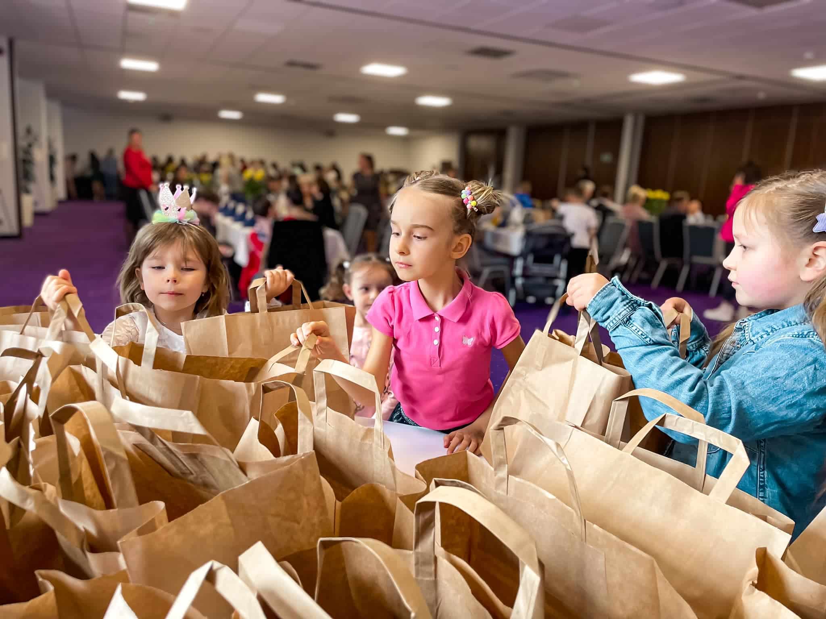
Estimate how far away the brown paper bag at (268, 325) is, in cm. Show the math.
Endpoints: (182, 328), (352, 331)
True size ≈ 32.1 cm
Size in the image = √((352 - 182)² + (331 - 328)²) = 170 px
Focal length ≈ 590 px
Distance from the camera = focal length × true size / size in the image = 590 × 32.1 / 170 = 111.4 cm
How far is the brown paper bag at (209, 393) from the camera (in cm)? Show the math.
Endpoints: (102, 335), (275, 423)
True size ≈ 29.6 cm
Size in the image = √((275 - 102)² + (423 - 335)²) = 194 px
Distance from the camera = focal length × true size / size in the image = 590 × 29.6 / 194 = 90.0 cm
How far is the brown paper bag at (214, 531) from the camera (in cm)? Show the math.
Endpoints: (130, 580), (323, 487)
True size ≈ 23.3 cm
Size in the image = √((323 - 130)² + (580 - 487)²) = 214 px
Distance from the camera = focal length × true size / size in the image = 590 × 23.3 / 214 = 64.2 cm
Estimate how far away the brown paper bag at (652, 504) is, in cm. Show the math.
Endpoints: (520, 440), (732, 609)
True size ≈ 30.0 cm
Size in the image = √((732 - 520)² + (609 - 440)²) = 271 px
Distance from the camera = focal length × true size / size in the image = 590 × 30.0 / 271 = 65.3 cm
